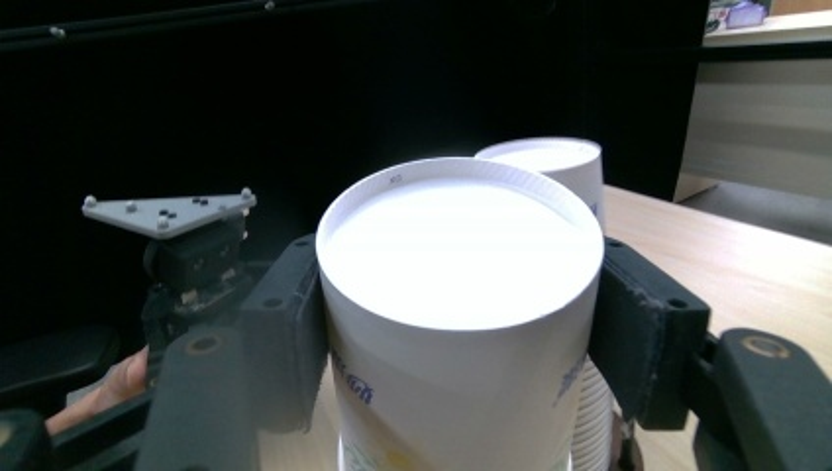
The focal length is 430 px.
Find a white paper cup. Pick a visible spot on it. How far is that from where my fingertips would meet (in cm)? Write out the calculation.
Where the fingertips would meet: at (449, 259), depth ≈ 11.2 cm
White paper cup: at (460, 240), depth ≈ 8.4 cm
Ahead = object depth - fingertip depth = 8.4 - 11.2 = -2.8 cm
Right of the fingertips ≈ 0.0 cm
Down from the fingertips ≈ -0.5 cm
Distance = √(ahead² + right² + down²) = √((-2.8)² + 0.0² + (-0.5)²) = 2.8 cm
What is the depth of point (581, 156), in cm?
17.2
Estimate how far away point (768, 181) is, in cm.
137.2
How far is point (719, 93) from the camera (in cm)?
141.9
